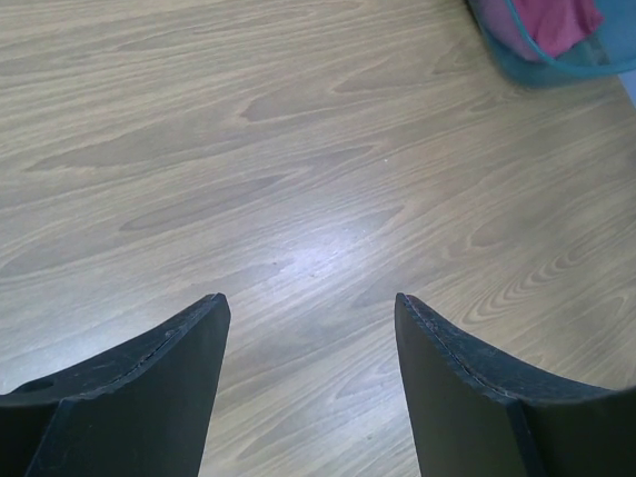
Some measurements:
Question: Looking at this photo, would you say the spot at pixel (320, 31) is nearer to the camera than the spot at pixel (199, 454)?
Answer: no

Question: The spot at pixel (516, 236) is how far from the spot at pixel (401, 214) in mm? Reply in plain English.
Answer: Straight-line distance, the spot at pixel (401, 214) to the spot at pixel (516, 236): 147 millimeters.

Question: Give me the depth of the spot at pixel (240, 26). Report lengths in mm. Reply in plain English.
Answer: From where the picture was taken, the spot at pixel (240, 26) is about 459 millimeters away.

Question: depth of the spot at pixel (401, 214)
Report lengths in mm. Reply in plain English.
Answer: The picture puts the spot at pixel (401, 214) at a depth of 457 millimeters.

